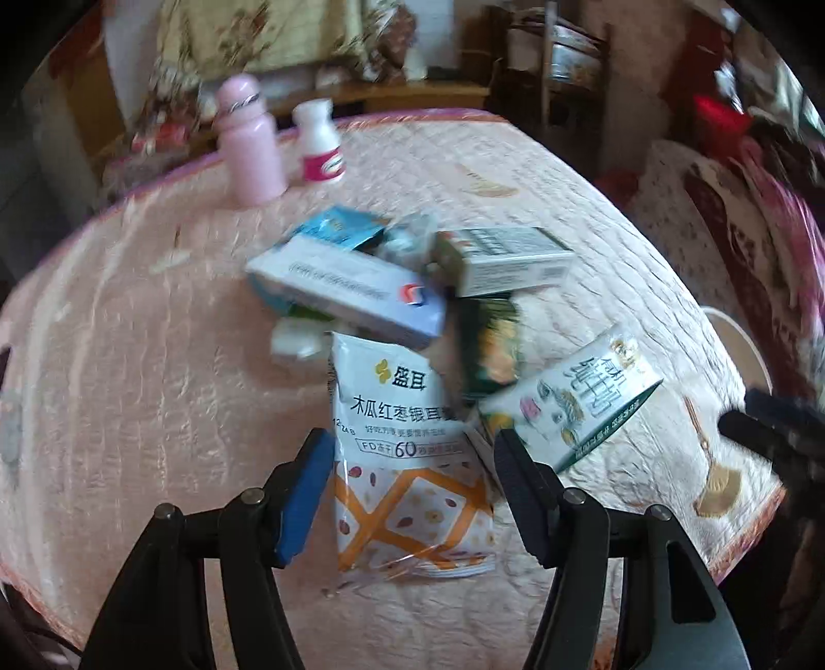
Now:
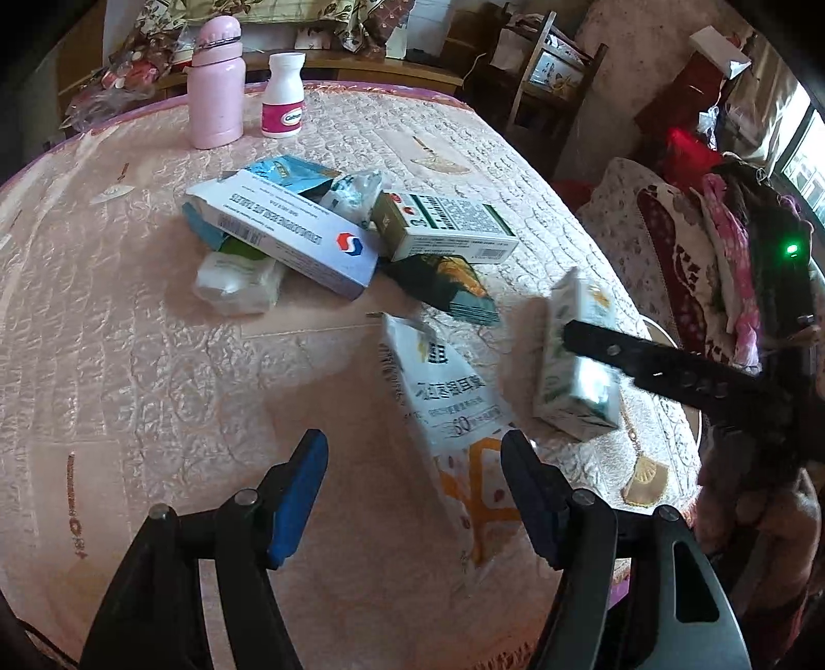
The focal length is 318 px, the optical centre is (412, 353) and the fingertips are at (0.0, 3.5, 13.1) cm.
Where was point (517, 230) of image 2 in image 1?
[574, 245]
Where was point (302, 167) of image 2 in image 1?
[354, 217]
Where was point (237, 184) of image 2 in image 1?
[294, 250]
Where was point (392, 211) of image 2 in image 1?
[450, 245]
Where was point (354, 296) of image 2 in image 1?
[424, 345]
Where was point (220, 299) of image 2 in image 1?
[297, 363]
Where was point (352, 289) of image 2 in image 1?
[421, 340]
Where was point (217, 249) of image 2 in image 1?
[286, 314]
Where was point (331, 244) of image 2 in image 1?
[396, 298]
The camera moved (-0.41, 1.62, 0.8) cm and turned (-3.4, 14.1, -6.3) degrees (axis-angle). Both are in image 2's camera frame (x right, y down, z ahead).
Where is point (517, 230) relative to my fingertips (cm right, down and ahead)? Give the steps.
Match in image 1: (574, 245)
Lens distortion: too large to triangulate
Estimated depth ≈ 28.8 cm
Right of the camera ≈ 10.6 cm
Down from the camera ≈ -12.4 cm
From the fingertips = (right, down, depth) - fingertips = (10.6, -12.4, 28.8) - (0.0, 3.5, 13.1) = (10.6, -15.9, 15.7) cm
Between the fingers? no
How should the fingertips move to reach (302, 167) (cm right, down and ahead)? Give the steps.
Match in image 1: (354, 217)
Lens distortion: too large to triangulate
Estimated depth ≈ 22.6 cm
Right of the camera ≈ -9.3 cm
Down from the camera ≈ -16.0 cm
From the fingertips = (right, down, depth) - fingertips = (-9.3, -16.0, 22.6) - (0.0, 3.5, 13.1) = (-9.3, -19.5, 9.5) cm
Between the fingers? no
